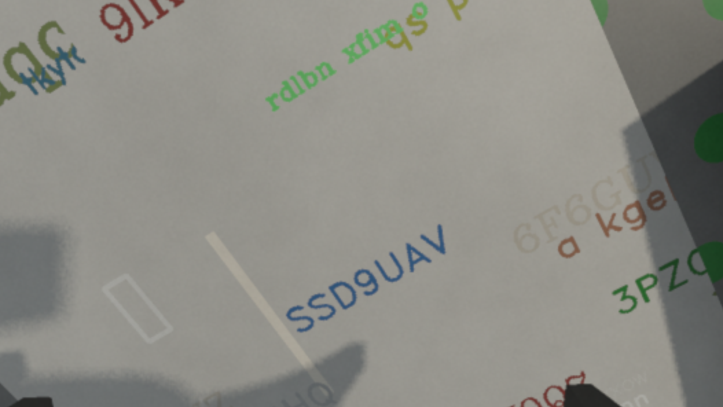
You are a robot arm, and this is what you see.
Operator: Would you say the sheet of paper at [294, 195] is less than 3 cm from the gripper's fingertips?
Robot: no
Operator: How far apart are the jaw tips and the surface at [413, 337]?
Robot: ~7.3 cm
